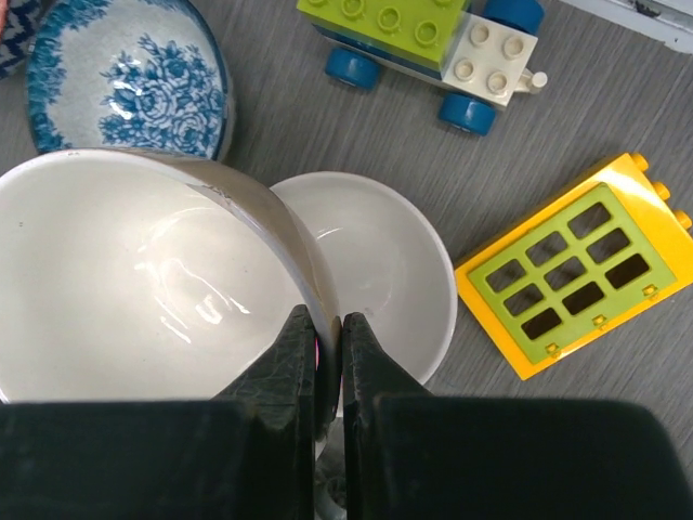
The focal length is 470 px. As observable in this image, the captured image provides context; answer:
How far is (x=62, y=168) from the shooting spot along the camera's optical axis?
4.86 inches

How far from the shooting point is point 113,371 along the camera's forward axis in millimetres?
165

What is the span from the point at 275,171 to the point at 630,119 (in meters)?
0.186

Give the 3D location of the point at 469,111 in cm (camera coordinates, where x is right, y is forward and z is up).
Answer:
(5.8, 22.3, 7.0)

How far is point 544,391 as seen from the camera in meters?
0.257

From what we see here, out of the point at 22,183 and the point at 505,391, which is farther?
the point at 505,391

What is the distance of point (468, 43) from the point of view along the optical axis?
213 mm

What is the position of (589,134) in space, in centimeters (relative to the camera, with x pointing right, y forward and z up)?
(12.0, 23.3, 6.2)

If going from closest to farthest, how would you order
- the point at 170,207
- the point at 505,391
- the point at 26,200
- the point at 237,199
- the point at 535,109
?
1. the point at 237,199
2. the point at 26,200
3. the point at 170,207
4. the point at 535,109
5. the point at 505,391

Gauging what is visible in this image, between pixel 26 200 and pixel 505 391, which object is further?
pixel 505 391

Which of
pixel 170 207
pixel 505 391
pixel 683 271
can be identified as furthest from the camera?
pixel 505 391

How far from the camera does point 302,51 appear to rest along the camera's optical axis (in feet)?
0.855

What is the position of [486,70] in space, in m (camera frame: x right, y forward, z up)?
(0.064, 0.214, 0.086)

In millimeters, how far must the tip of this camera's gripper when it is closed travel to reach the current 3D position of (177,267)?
65

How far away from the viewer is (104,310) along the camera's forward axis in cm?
16.6

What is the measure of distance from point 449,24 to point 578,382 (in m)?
0.193

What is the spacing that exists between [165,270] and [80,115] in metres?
0.151

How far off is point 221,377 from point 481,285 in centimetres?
12.5

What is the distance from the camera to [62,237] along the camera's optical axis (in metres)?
0.149

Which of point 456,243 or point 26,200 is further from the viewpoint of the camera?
point 456,243

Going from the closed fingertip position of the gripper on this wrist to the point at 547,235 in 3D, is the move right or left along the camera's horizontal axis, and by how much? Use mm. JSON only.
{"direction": "right", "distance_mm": 96}

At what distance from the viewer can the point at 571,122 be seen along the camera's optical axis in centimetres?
23.4

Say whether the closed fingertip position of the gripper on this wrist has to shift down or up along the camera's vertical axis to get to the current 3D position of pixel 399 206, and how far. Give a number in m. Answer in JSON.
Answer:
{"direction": "up", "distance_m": 0.043}

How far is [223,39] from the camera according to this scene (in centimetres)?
27.0

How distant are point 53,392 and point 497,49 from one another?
22.4cm

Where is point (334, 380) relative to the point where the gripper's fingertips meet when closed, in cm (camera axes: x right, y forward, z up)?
(0.2, -4.4, -0.7)

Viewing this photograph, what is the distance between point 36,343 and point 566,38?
0.858 feet
